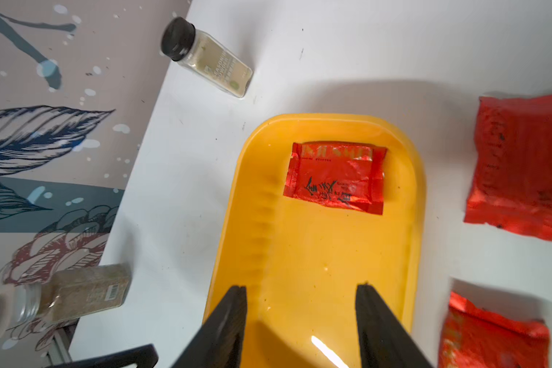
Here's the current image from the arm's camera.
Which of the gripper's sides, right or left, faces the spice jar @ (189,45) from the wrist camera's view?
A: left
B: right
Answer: A
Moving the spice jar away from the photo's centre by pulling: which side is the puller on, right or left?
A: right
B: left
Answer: B
